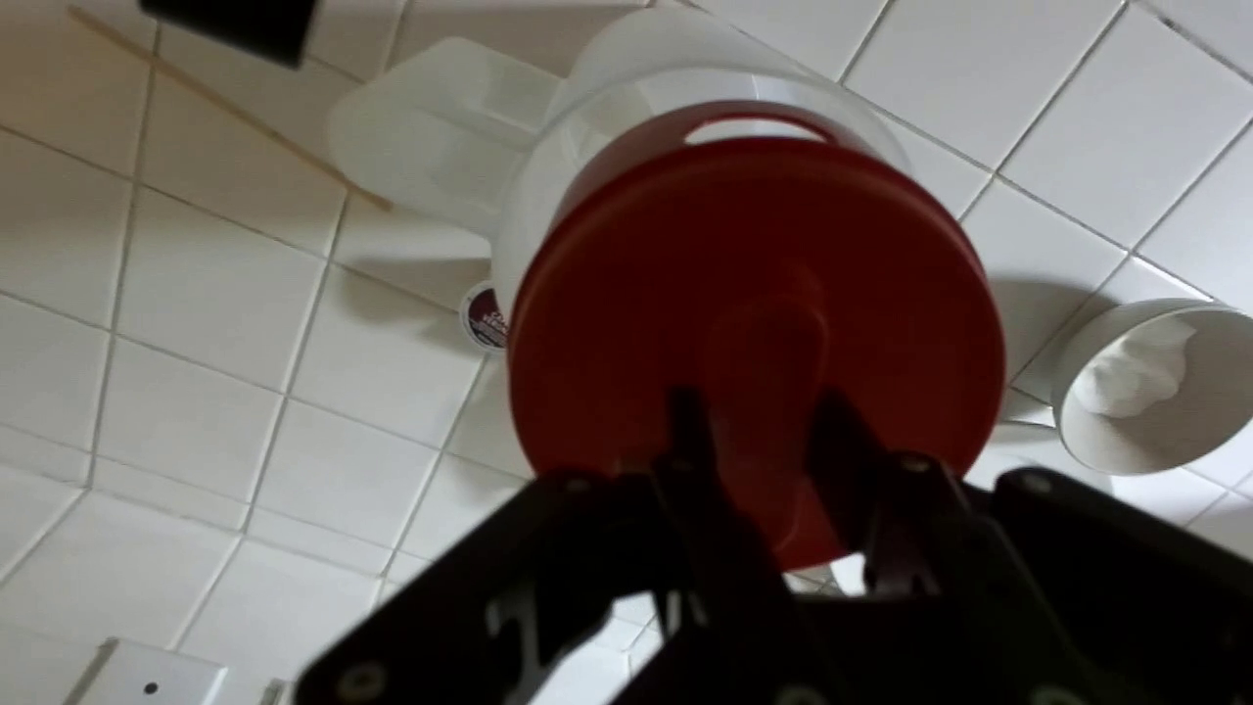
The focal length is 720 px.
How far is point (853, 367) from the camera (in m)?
0.162
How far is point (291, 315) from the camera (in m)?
0.464
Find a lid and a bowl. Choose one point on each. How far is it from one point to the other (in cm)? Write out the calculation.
Lid: pixel (755, 272), depth ≈ 15.0 cm
Bowl: pixel (1150, 442), depth ≈ 47.6 cm
Gap in the image plane ≈ 32.8 cm
Depth gap = 47.6 - 15.0 = 32.6 cm
Distance = sqrt(gap in the image plane^2 + depth gap^2) = sqrt(32.8^2 + 32.6^2) = 46.2 cm
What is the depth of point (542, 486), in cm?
11.9
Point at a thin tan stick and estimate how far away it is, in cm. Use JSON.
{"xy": [167, 70], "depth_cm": 38.4}
